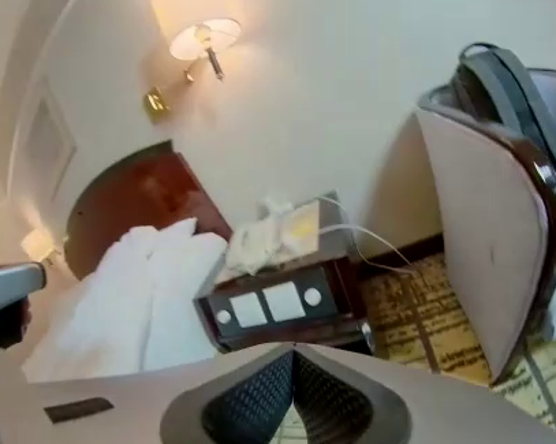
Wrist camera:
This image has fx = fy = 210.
Depth-wise, of the surface at column 212, row 405 and the surface at column 431, row 159, the nearer is the surface at column 212, row 405.
Relative to the camera, the surface at column 426, row 120 sits at a depth of 47.5cm.
From the viewpoint of this photo, the surface at column 454, row 350 is 47.3cm away.
Of the surface at column 187, row 204 and the surface at column 172, row 75, the more distant from the viewpoint is the surface at column 187, row 204.
The distance between the camera and the surface at column 392, row 246 comes out to 89.8cm.
Measured in 3D, the distance from the surface at column 454, row 350 to the surface at column 392, row 246 is 52.8cm.
